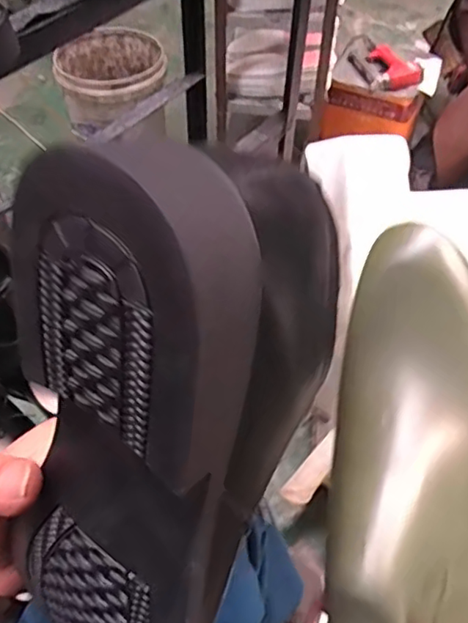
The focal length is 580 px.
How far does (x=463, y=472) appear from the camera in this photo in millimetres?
280

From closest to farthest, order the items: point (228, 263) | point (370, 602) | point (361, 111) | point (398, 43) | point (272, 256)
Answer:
point (228, 263) → point (272, 256) → point (370, 602) → point (361, 111) → point (398, 43)

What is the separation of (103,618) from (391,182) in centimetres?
130.1

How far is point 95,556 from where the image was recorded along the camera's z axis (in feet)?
0.708

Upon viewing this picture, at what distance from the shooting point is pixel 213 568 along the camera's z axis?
0.663ft

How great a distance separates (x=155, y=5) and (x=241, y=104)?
1.138 metres

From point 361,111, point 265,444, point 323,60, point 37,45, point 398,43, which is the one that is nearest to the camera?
point 265,444

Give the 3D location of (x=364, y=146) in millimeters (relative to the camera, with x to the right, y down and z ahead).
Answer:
(304, -386, 1364)

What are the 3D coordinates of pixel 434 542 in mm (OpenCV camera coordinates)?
(88, 102, 262)

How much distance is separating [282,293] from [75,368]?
69 mm

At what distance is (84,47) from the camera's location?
1.695 metres

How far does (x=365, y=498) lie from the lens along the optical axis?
0.892ft

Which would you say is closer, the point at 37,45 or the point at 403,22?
the point at 37,45

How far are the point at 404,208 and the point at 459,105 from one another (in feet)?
1.389

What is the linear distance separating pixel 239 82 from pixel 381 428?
1.336 m

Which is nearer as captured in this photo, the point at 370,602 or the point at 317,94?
the point at 370,602

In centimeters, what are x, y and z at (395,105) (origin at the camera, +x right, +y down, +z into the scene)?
(42.9, -54.7, 154.9)

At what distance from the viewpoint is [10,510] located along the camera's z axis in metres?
0.220

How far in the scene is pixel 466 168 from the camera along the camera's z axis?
1.707 meters

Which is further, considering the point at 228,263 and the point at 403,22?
the point at 403,22

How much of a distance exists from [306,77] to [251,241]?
1372 mm

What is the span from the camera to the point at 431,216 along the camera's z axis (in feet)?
4.552

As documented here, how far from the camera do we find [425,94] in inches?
61.01
